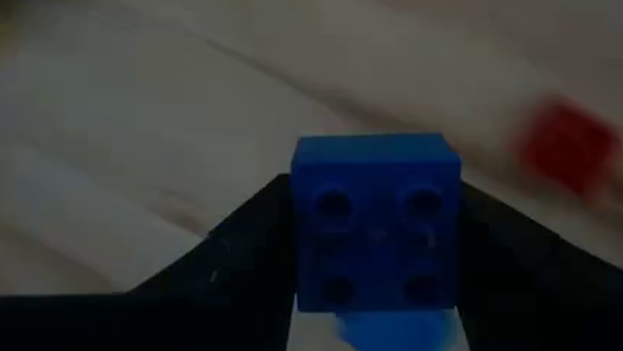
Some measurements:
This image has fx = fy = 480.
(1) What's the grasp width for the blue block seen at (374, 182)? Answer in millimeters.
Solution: roughly 30 mm
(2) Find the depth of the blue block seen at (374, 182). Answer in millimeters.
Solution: About 88 mm.
